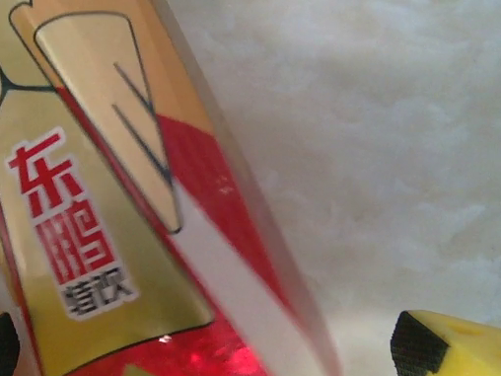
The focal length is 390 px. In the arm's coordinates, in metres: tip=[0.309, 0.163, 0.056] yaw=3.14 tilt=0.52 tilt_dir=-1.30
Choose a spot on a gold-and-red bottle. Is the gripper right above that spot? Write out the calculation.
Gold-and-red bottle: at (136, 228)
Spot straight below the gripper: (206, 330)
Offset right in the image ~ -0.011 m
Offset up in the image ~ 0.026 m
Image right, in the arm's axes = (cos(yaw), sin(yaw)) = (cos(3.14), sin(3.14)) = (-1.000, 0.002)
Image up, in the arm's axes = (-sin(yaw), cos(yaw)) = (-0.002, -1.000)
Move = offset right * image right + offset up * image up = -0.011 * (-1.000, 0.002) + 0.026 * (-0.002, -1.000) = (0.011, -0.026) m
Target = tip + move = (0.309, 0.163) + (0.011, -0.026) = (0.320, 0.137) m
Distance to move = sqrt(0.011**2 + (-0.026)**2) = 0.028 m
Lined up (within 0.02 m)? 0.028 >= 0.02, so no
